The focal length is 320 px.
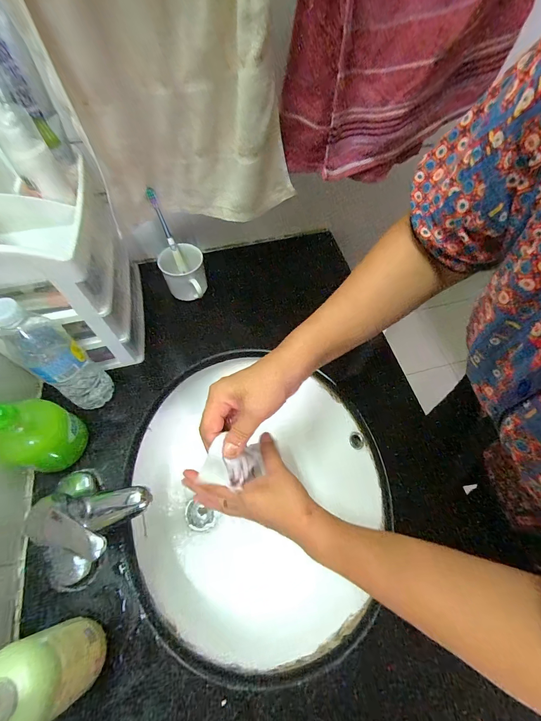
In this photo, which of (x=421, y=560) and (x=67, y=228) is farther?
(x=67, y=228)

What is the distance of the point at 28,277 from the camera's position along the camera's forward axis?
36.8 centimetres

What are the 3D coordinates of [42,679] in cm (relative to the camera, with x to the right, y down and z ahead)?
(-19.3, 27.0, 27.2)

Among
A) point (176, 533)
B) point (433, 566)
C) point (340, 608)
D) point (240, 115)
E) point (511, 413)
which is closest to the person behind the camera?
point (511, 413)

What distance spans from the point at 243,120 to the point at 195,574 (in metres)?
0.64

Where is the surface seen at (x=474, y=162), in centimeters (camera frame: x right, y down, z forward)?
(15.8, -15.3, 24.9)

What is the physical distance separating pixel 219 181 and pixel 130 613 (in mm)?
585

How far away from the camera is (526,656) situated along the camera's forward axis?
218 mm

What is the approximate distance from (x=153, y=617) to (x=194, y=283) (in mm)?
486

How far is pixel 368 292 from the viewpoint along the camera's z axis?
0.34 metres

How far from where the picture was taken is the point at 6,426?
1.248 feet

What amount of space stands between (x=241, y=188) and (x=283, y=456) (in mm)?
470

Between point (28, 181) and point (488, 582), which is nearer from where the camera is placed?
point (488, 582)

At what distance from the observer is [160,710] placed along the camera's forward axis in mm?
346

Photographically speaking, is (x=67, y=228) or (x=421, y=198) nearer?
(x=421, y=198)

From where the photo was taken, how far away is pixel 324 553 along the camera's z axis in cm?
31.7

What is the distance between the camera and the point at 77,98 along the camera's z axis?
0.37 m

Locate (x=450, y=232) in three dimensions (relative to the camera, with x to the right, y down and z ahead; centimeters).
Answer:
(16.8, -11.9, 30.0)

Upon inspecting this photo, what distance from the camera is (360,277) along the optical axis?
1.124ft

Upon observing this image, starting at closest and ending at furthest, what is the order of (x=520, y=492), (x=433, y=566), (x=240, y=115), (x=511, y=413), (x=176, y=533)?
(x=511, y=413) < (x=433, y=566) < (x=240, y=115) < (x=520, y=492) < (x=176, y=533)

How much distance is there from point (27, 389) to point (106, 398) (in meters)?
0.15

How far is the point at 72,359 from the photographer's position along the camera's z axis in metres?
0.42

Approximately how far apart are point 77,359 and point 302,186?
19.95 inches
